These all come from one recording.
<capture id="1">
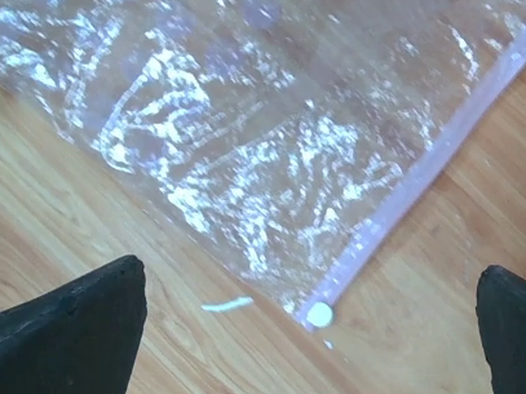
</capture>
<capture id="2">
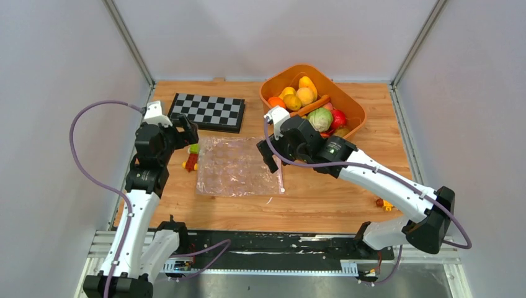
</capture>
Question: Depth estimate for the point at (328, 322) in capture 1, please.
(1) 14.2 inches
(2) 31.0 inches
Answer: 1

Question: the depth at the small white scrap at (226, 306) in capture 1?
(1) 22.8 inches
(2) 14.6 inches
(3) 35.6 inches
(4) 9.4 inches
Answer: 2

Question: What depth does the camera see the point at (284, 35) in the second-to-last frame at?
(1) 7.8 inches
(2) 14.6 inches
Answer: 2

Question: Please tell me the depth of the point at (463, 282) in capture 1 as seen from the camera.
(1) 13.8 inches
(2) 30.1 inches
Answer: 1

